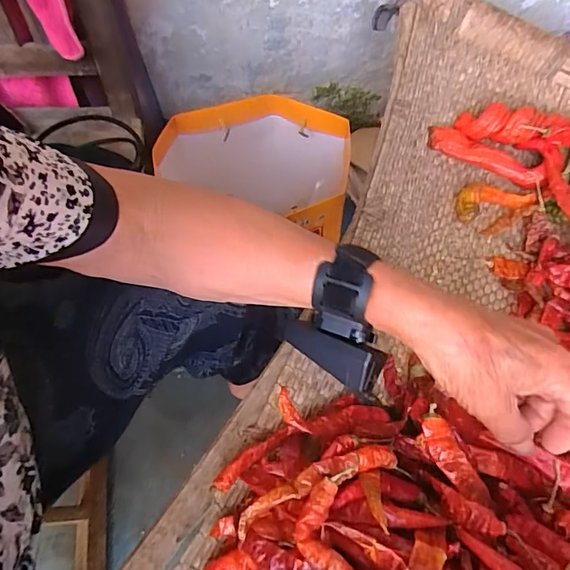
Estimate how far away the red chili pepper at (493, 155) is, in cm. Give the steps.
Edges: (428, 133), (544, 180)
Actual size ≈ 12.4 cm
Apparent size = sqrt((544 - 428)^2 + (180 - 133)^2) = 125 px
Focal length ≈ 460 px
Depth = focal length * actual size / apparent size = 460 * 12.4 / 125 = 45.6 cm
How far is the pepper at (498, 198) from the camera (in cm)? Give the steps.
Edges: (455, 213), (535, 192)
Actual size ≈ 8.0 cm
Apparent size = sqrt((535 - 455)^2 + (213 - 192)^2) = 83 px
Depth = focal length * actual size / apparent size = 460 * 8.0 / 83 = 44.3 cm
